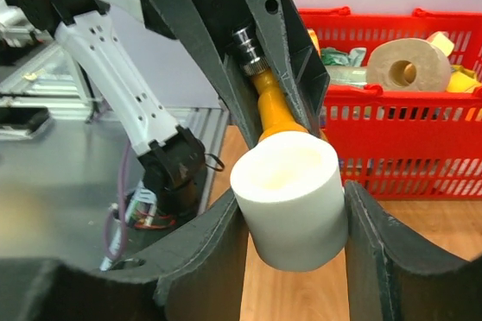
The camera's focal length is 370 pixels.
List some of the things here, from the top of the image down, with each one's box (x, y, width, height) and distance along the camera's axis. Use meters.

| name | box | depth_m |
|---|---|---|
| yellow object | [427, 32, 28, 25] | 0.664 |
| beige tape roll | [366, 38, 86, 53] | 0.557 |
| yellow object | [251, 70, 57, 72] | 0.193 |

